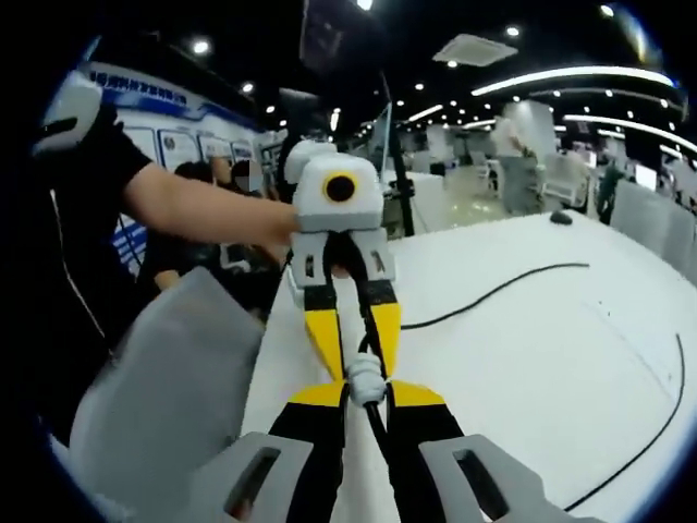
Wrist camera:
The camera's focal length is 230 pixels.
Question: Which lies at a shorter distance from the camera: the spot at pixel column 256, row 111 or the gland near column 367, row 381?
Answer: gland near column 367, row 381

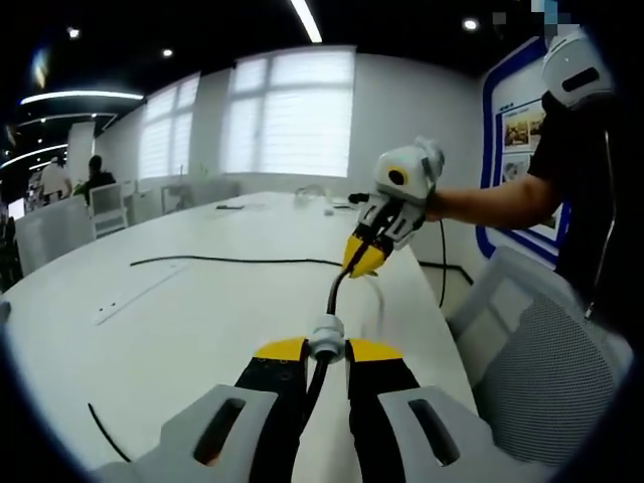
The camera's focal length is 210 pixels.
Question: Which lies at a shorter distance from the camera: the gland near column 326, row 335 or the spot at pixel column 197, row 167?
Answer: gland near column 326, row 335

